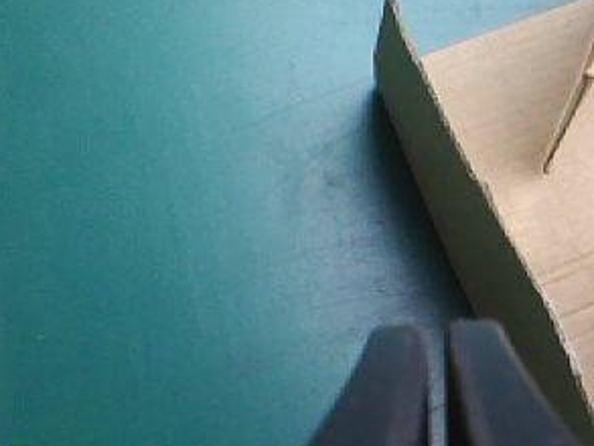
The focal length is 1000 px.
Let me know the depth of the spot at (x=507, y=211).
37.0 cm
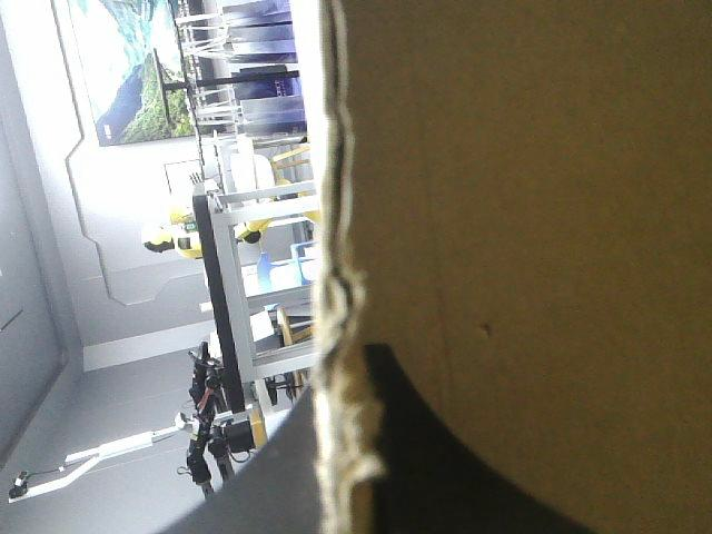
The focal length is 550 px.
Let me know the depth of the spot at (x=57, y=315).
578.5 cm
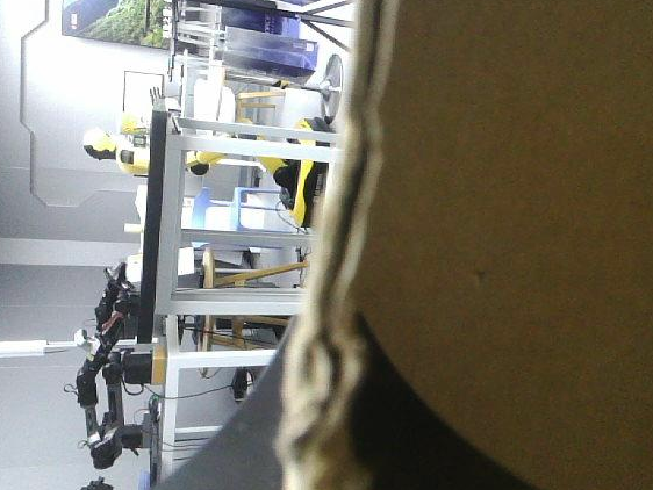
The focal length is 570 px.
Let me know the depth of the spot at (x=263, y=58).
224.3 cm
